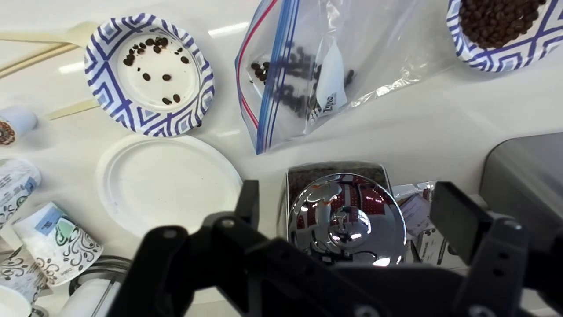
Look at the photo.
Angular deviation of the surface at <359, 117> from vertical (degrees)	90°
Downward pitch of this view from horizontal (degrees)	59°
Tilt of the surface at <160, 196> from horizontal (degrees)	1°
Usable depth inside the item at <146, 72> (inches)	1.4 in
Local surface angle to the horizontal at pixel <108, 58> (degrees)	63°
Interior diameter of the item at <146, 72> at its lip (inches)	5.3 in
